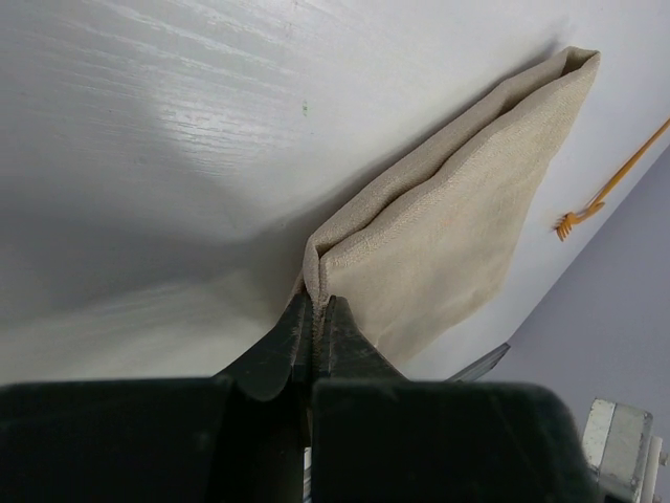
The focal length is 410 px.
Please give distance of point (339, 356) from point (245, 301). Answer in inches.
3.4
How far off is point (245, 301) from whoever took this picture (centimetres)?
16.7
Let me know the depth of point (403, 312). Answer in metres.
0.275
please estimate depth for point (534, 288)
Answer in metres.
0.628
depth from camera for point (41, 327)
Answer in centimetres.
11.2
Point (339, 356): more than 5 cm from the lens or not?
yes
